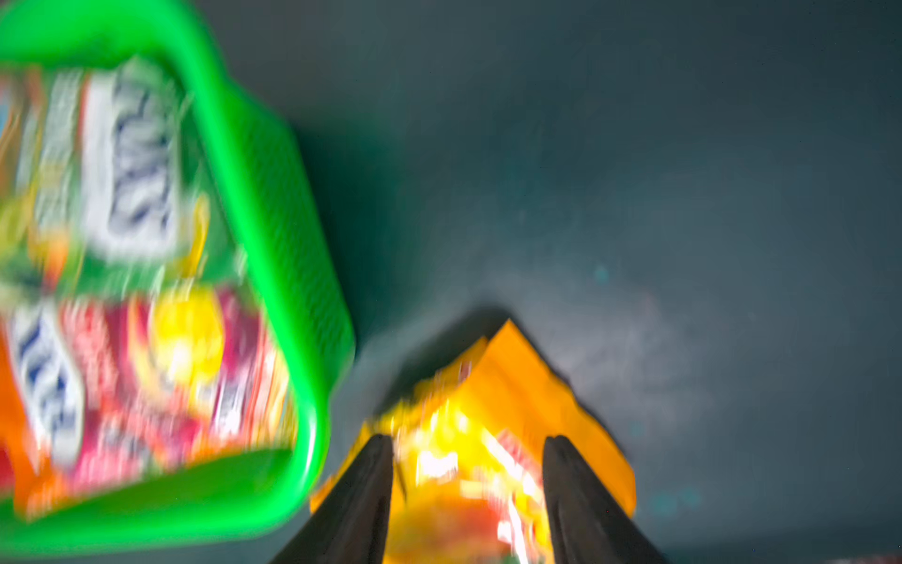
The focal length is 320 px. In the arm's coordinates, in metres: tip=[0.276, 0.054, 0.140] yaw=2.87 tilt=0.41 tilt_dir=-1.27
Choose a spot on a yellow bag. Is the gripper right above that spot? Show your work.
Yellow bag: pixel (480, 416)
Going straight down, the gripper lands at: (498, 340)
Offset right in the image ≈ -0.006 m
Offset up in the image ≈ -0.031 m
Image right, in the arm's axes = (cos(yaw), sin(yaw)) = (cos(2.87), sin(2.87)) = (-0.963, 0.268)
Image up, in the arm's axes = (-sin(yaw), cos(yaw)) = (-0.268, -0.963)
Move = offset right × image right + offset up × image up = -0.006 × (-0.963, 0.268) + (-0.031) × (-0.268, -0.963) = (0.014, 0.028) m
New position = tip + move = (0.276, 0.054) + (0.014, 0.028) = (0.290, 0.082) m
Distance to move = √(0.014² + 0.028²) = 0.031 m
Lined up (within 0.02 m)? 0.031 ≥ 0.02, so no
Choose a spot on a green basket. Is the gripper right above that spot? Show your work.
Green basket: pixel (233, 498)
Going straight down, the gripper lands at: (498, 340)
Offset right in the image ≈ -0.145 m
Offset up in the image ≈ -0.082 m
Image right, in the arm's axes = (cos(yaw), sin(yaw)) = (cos(2.87), sin(2.87)) = (-0.963, 0.268)
Image up, in the arm's axes = (-sin(yaw), cos(yaw)) = (-0.268, -0.963)
Move = offset right × image right + offset up × image up = -0.145 × (-0.963, 0.268) + (-0.082) × (-0.268, -0.963) = (0.162, 0.040) m
New position = tip + move = (0.276, 0.054) + (0.162, 0.040) = (0.438, 0.094) m
Distance to move = √(0.162² + 0.040²) = 0.167 m
Lined up (within 0.02 m)? 0.167 ≥ 0.02, so no
